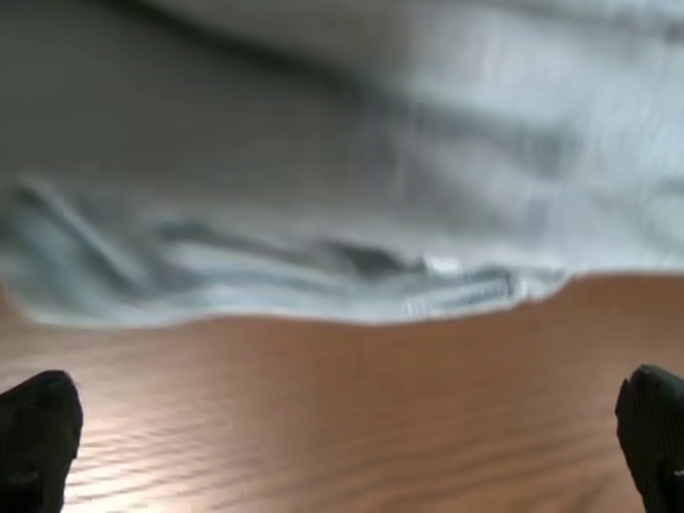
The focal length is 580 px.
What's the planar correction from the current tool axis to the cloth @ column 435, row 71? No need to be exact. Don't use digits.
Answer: Right by three centimetres / up by three centimetres.
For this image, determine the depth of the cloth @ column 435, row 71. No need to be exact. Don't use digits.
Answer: Seventeen centimetres.
